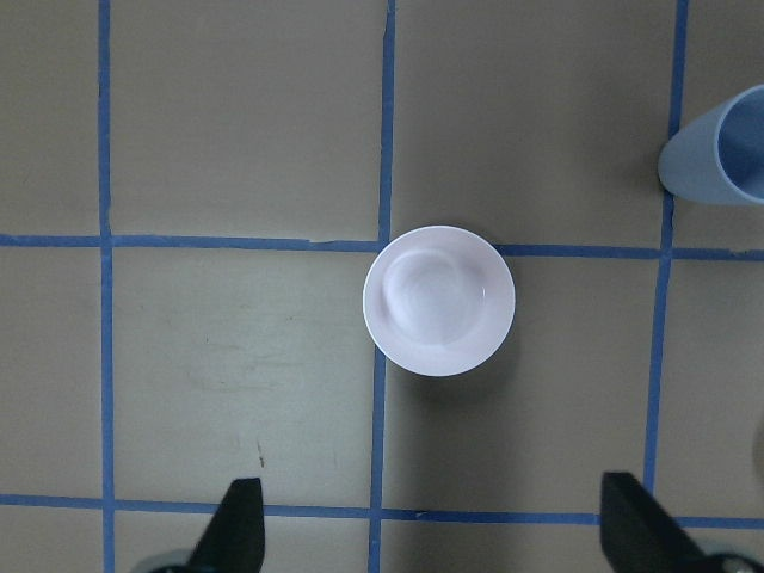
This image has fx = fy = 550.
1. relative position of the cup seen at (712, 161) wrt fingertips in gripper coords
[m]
right by 0.209, up by 0.120, forward by 0.226
